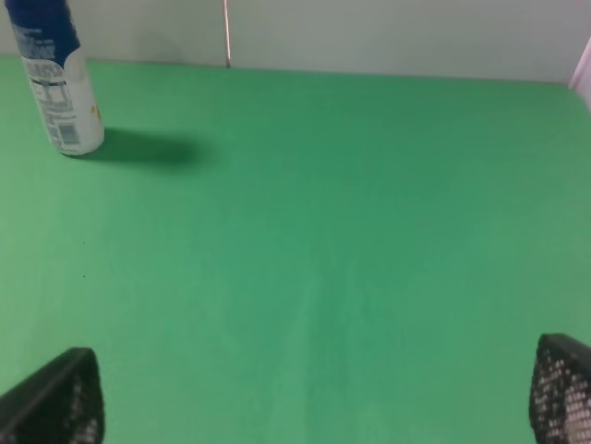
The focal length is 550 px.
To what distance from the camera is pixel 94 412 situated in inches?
4.38

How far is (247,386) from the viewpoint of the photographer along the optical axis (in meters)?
0.376

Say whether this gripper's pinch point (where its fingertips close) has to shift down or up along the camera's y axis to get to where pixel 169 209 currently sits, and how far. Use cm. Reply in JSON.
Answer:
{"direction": "up", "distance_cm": 4.6}

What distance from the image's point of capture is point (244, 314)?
41.7 centimetres

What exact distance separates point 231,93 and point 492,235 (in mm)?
324

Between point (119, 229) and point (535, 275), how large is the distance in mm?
347

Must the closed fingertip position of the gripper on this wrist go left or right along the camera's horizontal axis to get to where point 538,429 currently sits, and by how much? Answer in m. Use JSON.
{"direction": "right", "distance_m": 0.047}

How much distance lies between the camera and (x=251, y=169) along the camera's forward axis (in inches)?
21.23

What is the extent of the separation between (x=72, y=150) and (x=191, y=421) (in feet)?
0.956

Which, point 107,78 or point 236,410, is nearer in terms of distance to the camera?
point 236,410

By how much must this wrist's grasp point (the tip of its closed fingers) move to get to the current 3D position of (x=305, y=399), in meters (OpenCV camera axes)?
(0.003, 0.084, 0.251)

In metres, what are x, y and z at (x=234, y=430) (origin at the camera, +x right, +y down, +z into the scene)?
(-0.037, 0.129, 0.354)

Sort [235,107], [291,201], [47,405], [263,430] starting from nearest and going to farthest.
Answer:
[47,405]
[263,430]
[291,201]
[235,107]

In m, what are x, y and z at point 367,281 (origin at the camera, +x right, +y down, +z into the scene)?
(0.059, 0.044, 0.445)

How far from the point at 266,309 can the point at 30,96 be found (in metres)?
0.381

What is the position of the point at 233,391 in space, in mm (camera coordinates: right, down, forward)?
(-40, 110, 372)

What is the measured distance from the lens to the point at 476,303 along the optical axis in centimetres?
43.4

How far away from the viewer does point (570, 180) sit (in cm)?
54.9

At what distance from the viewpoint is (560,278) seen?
45.7 centimetres

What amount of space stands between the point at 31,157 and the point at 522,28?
0.542 m

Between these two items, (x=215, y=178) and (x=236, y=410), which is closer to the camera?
(x=236, y=410)

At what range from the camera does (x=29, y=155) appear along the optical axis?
53.6 cm

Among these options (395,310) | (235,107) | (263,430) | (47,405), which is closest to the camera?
(47,405)

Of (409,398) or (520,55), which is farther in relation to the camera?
(520,55)

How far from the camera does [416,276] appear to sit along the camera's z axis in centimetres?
45.2

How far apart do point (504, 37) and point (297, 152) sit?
0.290m

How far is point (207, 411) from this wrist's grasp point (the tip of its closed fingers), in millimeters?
265
